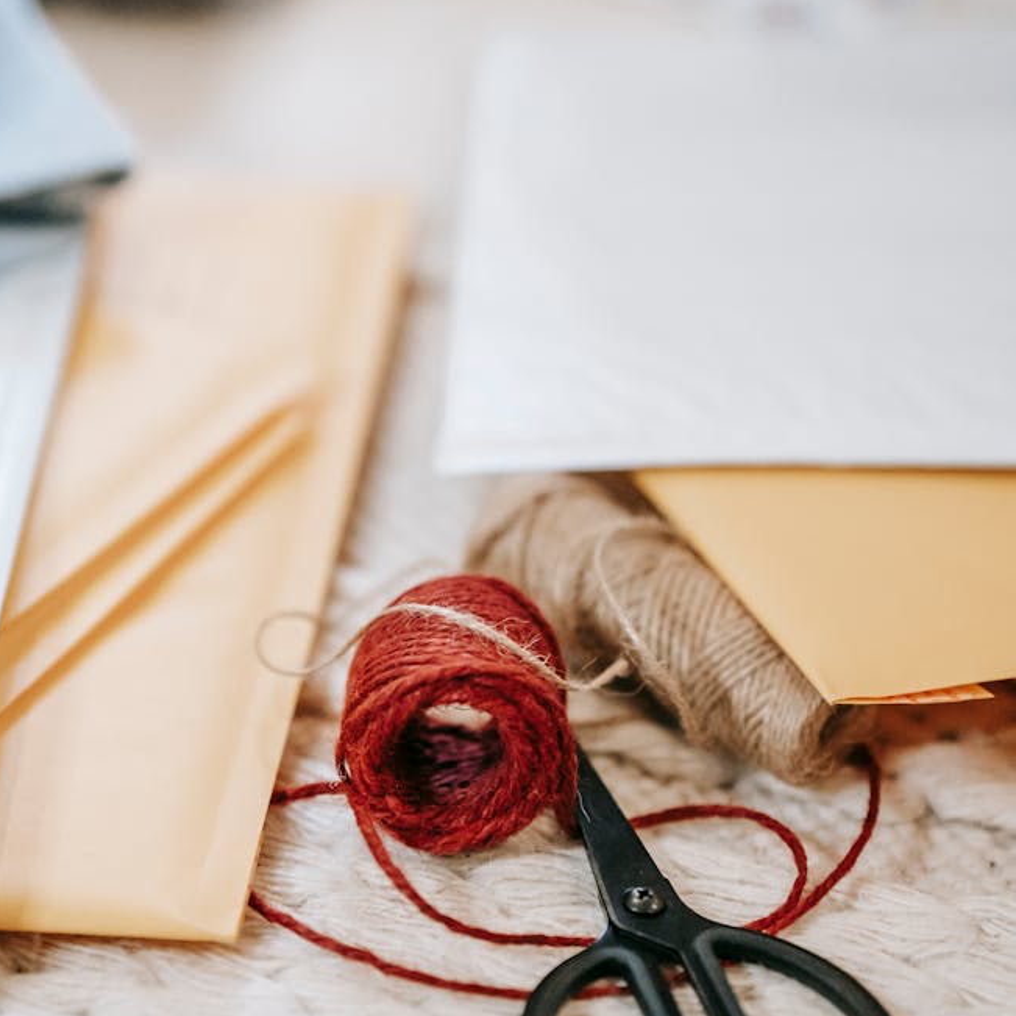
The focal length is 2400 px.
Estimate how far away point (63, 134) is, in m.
0.705
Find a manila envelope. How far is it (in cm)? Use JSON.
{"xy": [174, 571], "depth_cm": 59.7}
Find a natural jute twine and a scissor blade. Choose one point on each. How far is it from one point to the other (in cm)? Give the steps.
Natural jute twine: at (659, 626), depth ~ 55.9 cm
Scissor blade: at (625, 866), depth ~ 51.3 cm
Gap in the image plane ~ 5.0 cm
Depth gap = 55.9 - 51.3 = 4.6 cm
Straight-line distance = sqrt(gap in the image plane**2 + depth gap**2) = sqrt(5.0**2 + 4.6**2) = 6.8 cm
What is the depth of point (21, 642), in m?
0.565
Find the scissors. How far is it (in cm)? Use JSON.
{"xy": [701, 960], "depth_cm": 49.2}
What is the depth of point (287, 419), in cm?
65.1
